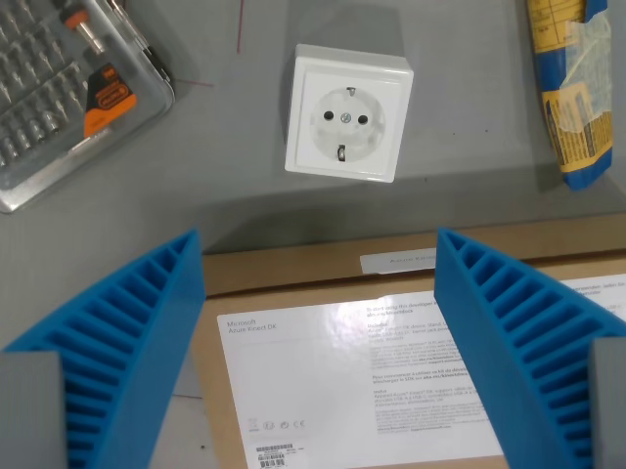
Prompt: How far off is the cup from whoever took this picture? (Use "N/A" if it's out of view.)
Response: N/A

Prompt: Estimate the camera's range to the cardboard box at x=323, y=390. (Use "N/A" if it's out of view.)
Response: Maybe 14.6 in.

